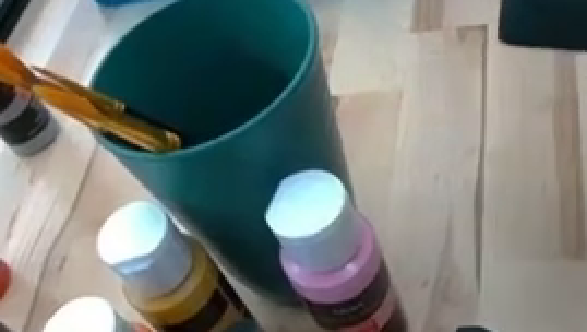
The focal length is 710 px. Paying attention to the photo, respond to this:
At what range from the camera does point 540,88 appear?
0.356m

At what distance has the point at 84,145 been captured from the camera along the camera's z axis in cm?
44.0

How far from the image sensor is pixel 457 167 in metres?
0.340

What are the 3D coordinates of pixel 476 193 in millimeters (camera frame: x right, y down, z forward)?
(85, 13, 327)

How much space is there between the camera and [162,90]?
287 mm

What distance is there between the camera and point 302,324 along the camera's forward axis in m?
0.310

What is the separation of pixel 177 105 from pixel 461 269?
0.456 ft

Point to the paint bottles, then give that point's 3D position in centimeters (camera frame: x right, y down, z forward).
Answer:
(332, 267), at (1.3, 3.3, 22.7)

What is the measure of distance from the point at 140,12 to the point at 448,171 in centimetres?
27.8

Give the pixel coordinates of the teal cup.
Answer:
(223, 114)

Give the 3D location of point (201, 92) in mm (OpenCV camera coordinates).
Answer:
(-38, -30, 295)

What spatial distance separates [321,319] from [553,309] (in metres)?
0.099

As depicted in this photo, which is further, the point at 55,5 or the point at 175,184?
the point at 55,5

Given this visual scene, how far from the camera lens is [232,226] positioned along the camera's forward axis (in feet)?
0.830

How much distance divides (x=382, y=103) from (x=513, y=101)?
6.8cm

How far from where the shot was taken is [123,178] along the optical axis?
1.344ft

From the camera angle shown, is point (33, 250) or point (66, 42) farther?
point (66, 42)

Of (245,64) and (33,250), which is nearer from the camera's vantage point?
(245,64)

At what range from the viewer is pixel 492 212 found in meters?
0.318
